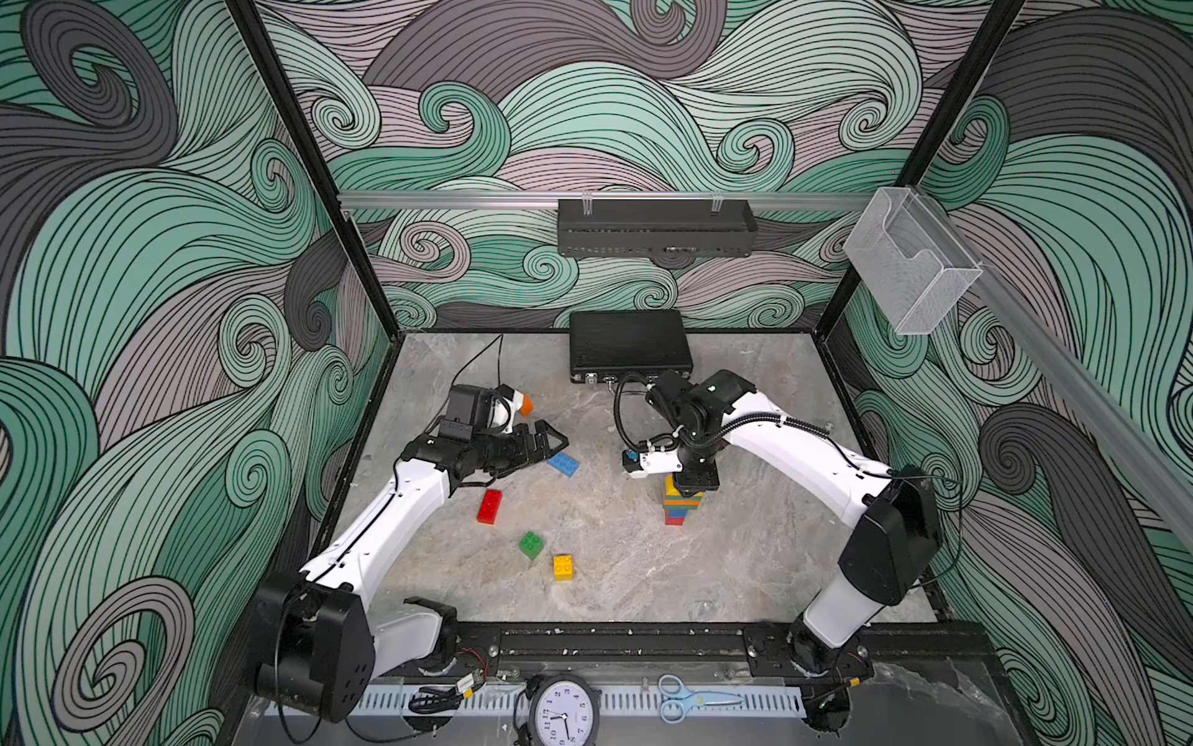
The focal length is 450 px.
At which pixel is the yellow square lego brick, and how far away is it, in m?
(563, 566), 0.807 m
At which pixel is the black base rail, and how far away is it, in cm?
(703, 639), 76.9 cm
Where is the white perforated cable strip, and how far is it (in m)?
(634, 700), 0.711 m
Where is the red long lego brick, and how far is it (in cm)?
(492, 499), 90.9 cm
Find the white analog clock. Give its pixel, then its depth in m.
(565, 710), 0.679 m
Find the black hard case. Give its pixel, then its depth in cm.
(602, 345), 113.4 cm
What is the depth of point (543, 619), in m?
0.786
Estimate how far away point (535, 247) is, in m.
1.091
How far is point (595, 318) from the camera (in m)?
1.209
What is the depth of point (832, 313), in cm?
120.6
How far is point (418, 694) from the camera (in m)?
0.732
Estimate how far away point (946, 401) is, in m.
0.858
